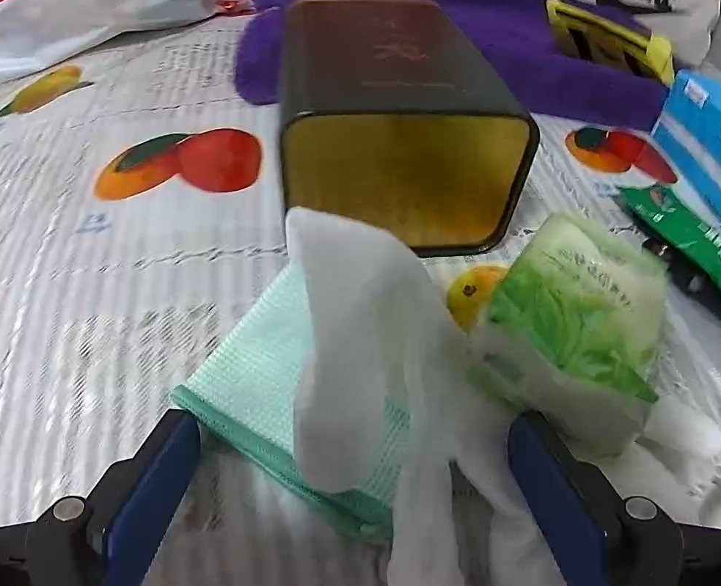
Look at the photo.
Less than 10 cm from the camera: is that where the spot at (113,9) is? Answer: no
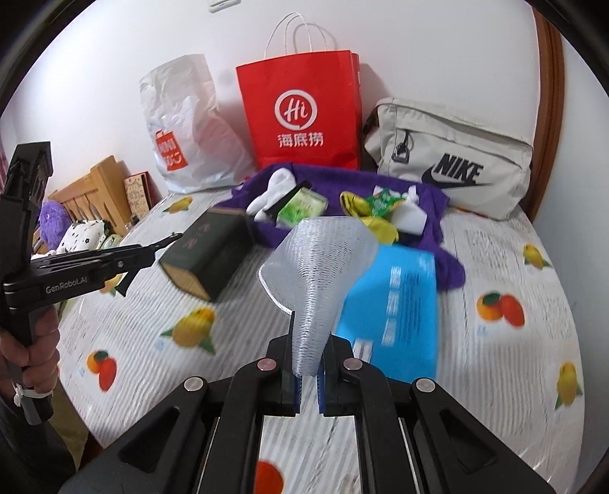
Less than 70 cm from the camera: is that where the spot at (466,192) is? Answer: yes
